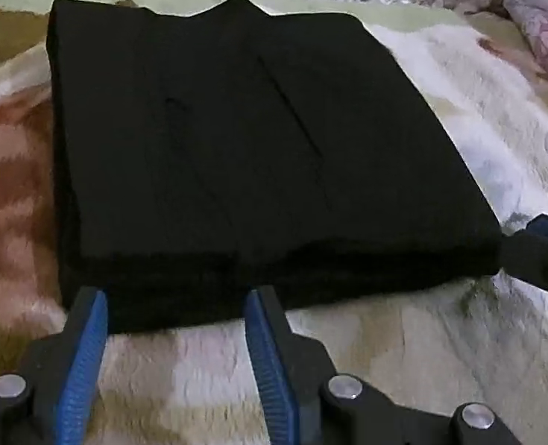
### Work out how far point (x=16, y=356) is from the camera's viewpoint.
131mm

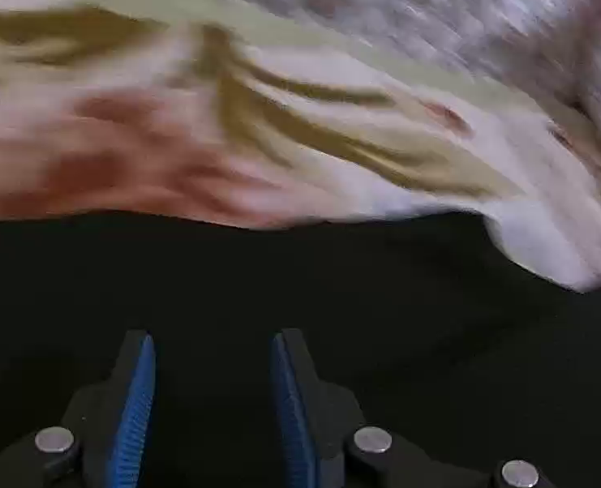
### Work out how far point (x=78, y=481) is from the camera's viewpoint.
70mm

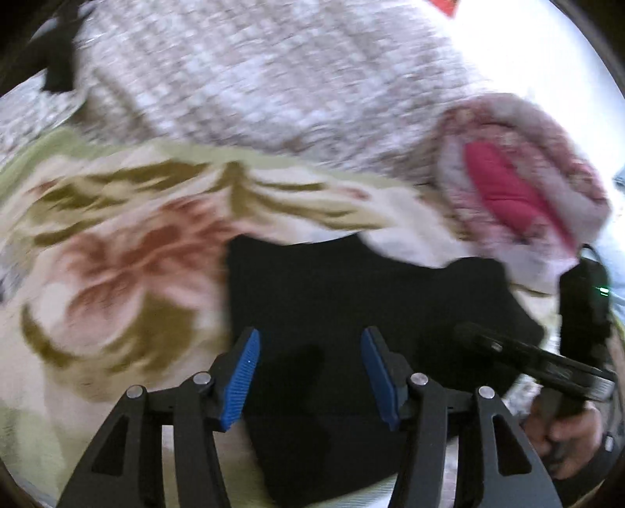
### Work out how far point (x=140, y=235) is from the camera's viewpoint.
193mm

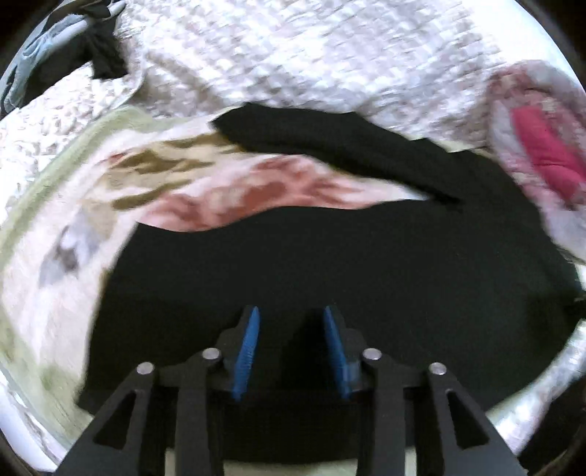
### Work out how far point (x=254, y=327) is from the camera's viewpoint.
106mm

